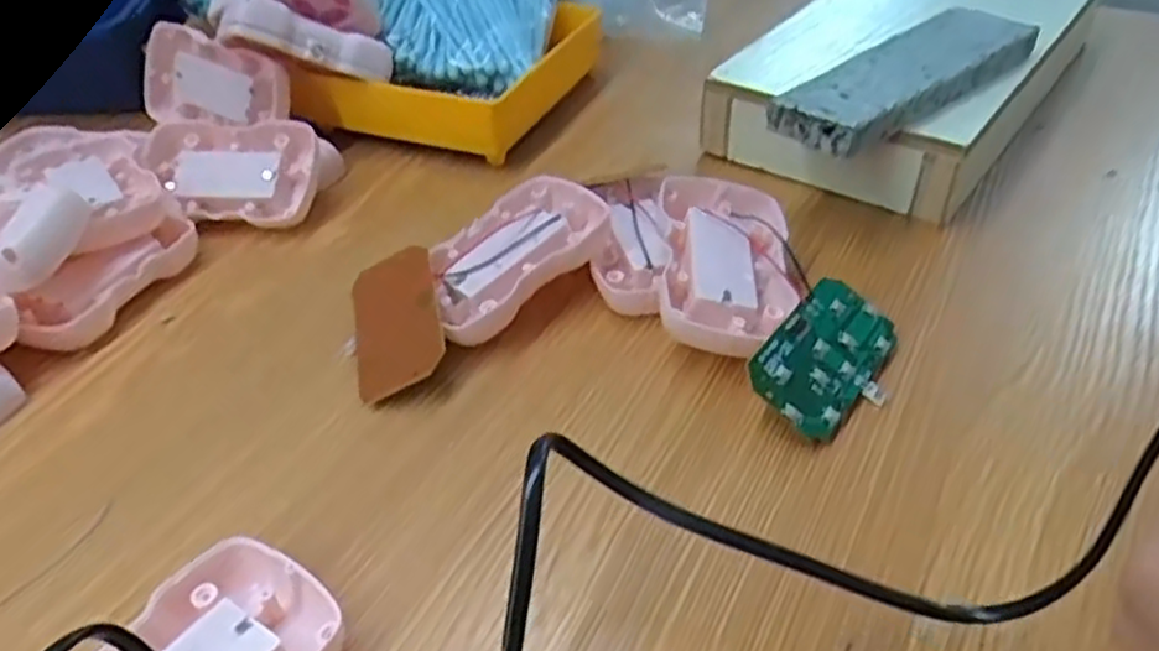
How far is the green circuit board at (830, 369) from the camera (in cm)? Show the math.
Edges: (876, 309), (782, 416)
Actual size ≈ 5.3 cm
Apparent size = sqrt((876 - 782)^2 + (416 - 309)^2) = 142 px
Focal length ≈ 870 px
Depth = focal length * actual size / apparent size = 870 * 5.3 / 142 = 32.5 cm
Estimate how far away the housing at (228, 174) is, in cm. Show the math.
Edges: (141, 162), (318, 162)
Actual size ≈ 8.9 cm
Apparent size = 318 - 141 = 177 px
Depth = focal length * actual size / apparent size = 870 * 8.9 / 177 = 43.7 cm
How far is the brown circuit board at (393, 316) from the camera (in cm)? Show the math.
Edges: (387, 256), (406, 388)
Actual size ≈ 5.3 cm
Apparent size = sqrt((406 - 387)^2 + (388 - 256)^2) = 133 px
Depth = focal length * actual size / apparent size = 870 * 5.3 / 133 = 34.7 cm
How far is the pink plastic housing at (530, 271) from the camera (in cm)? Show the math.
Edges: (439, 319), (603, 200)
Actual size ≈ 8.7 cm
Apparent size = sqrt((603 - 439)^2 + (319 - 200)^2) = 203 px
Depth = focal length * actual size / apparent size = 870 * 8.7 / 203 = 37.3 cm
